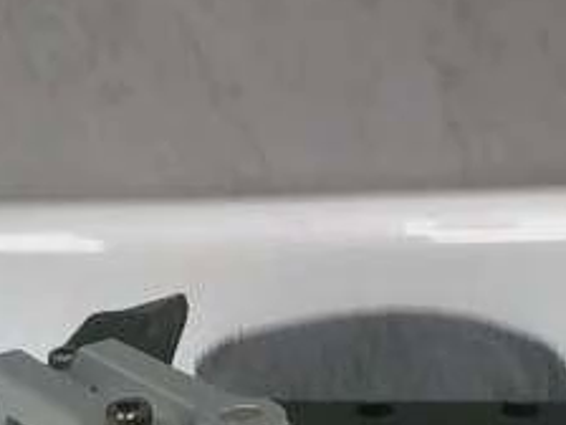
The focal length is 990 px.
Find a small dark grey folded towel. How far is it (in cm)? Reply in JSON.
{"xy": [382, 355], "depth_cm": 28.9}
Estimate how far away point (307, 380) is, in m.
0.286
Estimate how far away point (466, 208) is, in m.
0.305
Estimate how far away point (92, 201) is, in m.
0.306
